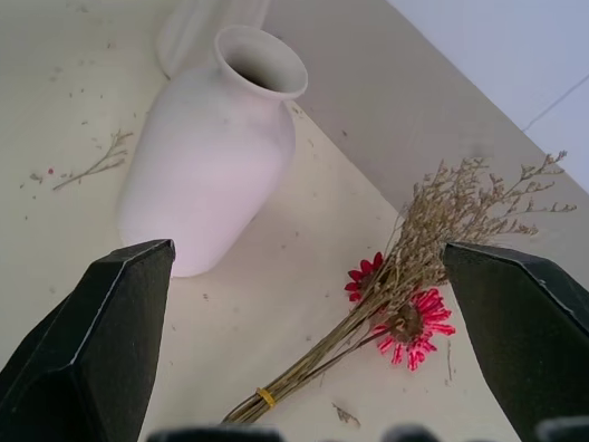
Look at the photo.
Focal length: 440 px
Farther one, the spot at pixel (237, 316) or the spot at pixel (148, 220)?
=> Between the spot at pixel (237, 316) and the spot at pixel (148, 220), the more distant from the lens is the spot at pixel (237, 316).
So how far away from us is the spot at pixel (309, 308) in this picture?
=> The distance from the camera to the spot at pixel (309, 308) is 31.1 centimeters.
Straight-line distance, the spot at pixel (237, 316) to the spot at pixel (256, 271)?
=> The actual distance between the spot at pixel (237, 316) and the spot at pixel (256, 271) is close to 3.8 centimeters.
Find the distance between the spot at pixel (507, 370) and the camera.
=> The z-distance from the camera to the spot at pixel (507, 370) is 8.2 centimeters.
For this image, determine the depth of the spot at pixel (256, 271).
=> The camera sees the spot at pixel (256, 271) at a depth of 30.5 centimeters.
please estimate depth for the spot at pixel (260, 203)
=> The distance between the lens and the spot at pixel (260, 203) is 23.3 centimeters.
